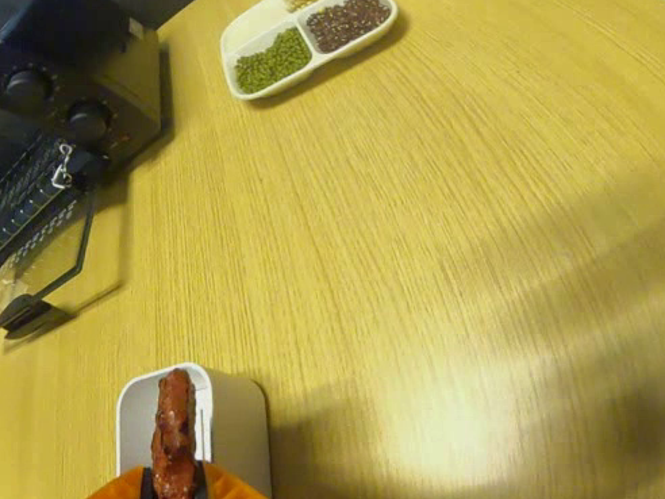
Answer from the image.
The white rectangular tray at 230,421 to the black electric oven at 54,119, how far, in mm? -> 308mm.
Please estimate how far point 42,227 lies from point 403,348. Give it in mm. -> 368mm.
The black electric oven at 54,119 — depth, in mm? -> 295mm.
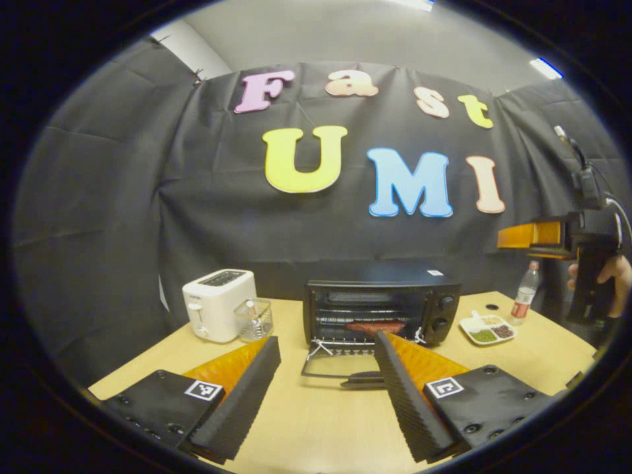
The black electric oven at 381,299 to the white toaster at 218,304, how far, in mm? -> 488mm.
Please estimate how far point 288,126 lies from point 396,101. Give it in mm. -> 531mm.
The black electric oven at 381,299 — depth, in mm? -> 631mm.
